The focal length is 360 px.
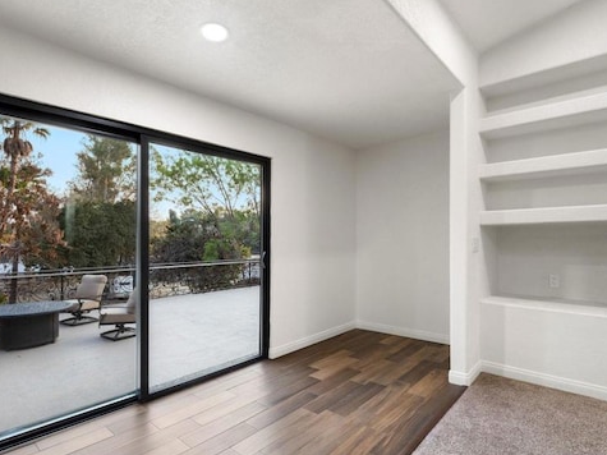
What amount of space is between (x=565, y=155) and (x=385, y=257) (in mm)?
2196

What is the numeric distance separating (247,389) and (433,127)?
3.25m

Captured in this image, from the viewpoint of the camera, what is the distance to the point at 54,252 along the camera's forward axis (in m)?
2.31

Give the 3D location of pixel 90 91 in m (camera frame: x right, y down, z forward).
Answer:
(-1.37, -0.87, 2.32)

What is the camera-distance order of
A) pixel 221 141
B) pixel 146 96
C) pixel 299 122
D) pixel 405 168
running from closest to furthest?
1. pixel 146 96
2. pixel 221 141
3. pixel 299 122
4. pixel 405 168

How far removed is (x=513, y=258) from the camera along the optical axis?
350cm

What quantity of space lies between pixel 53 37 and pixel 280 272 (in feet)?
8.34

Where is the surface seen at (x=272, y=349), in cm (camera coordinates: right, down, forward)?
(-31, 123, 359)

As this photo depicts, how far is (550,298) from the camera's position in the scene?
10.7 feet

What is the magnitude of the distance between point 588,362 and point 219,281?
3060 millimetres

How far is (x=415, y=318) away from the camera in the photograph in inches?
170

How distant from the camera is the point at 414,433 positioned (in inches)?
86.6

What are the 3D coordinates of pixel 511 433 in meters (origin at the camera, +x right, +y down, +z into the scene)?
(1.28, 1.28, 2.21)

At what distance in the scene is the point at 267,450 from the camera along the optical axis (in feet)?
6.61

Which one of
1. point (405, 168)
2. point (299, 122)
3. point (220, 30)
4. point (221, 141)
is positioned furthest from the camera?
point (405, 168)

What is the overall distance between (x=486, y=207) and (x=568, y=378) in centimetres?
154

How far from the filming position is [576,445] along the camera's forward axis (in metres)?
2.09

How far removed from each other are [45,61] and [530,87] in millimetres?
3717

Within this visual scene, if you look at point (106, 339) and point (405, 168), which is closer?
point (106, 339)

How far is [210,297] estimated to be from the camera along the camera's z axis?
11.0ft

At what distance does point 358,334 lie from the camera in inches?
177

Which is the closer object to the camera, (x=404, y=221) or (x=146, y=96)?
(x=146, y=96)

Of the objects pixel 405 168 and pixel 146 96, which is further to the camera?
pixel 405 168
